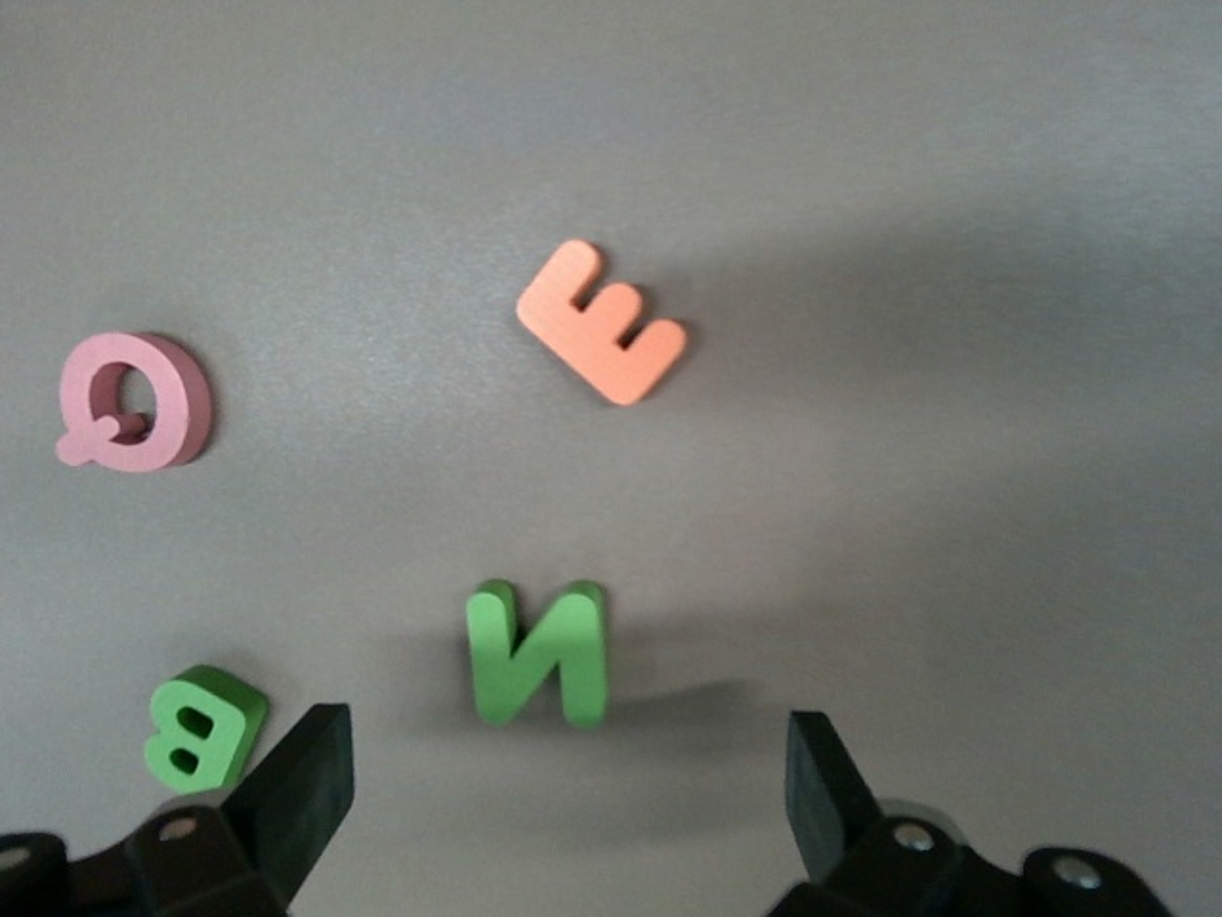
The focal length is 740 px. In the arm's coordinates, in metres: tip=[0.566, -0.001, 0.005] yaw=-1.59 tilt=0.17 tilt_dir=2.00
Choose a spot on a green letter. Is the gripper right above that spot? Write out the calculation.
Green letter: pixel (569, 635)
Where the gripper would land: (579, 725)
Error right in the image ≈ 0.001 m
Error up in the image ≈ 0.026 m
Image right, in the arm's axes = (cos(yaw), sin(yaw)) = (cos(-1.59), sin(-1.59)) = (-0.019, -1.000)
Image up, in the arm's axes = (-sin(yaw), cos(yaw)) = (1.000, -0.019)
Move = error right × image right + error up × image up = 0.001 × (-0.019, -1.000) + 0.026 × (1.000, -0.019) = (0.026, -0.001) m
Target = tip + move = (0.566, -0.001) + (0.026, -0.001) = (0.592, -0.002) m
Distance to move = √(0.026² + (-0.001)²) = 0.026 m
Lined up (within 0.02 m)? 0.026 ≥ 0.02, so no
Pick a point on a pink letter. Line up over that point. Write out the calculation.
Pink letter: pixel (107, 438)
Where the gripper would land: (579, 725)
Error right in the image ≈ -0.106 m
Error up in the image ≈ 0.070 m
Image right, in the arm's axes = (cos(yaw), sin(yaw)) = (cos(-1.59), sin(-1.59)) = (-0.019, -1.000)
Image up, in the arm's axes = (-sin(yaw), cos(yaw)) = (1.000, -0.019)
Move = error right × image right + error up × image up = -0.106 × (-0.019, -1.000) + 0.070 × (1.000, -0.019) = (0.072, 0.105) m
Target = tip + move = (0.566, -0.001) + (0.072, 0.105) = (0.638, 0.104) m
Distance to move = √(0.072² + 0.105²) = 0.127 m
Lined up before moving (within 0.02 m)? 0.127 ≥ 0.02, so no
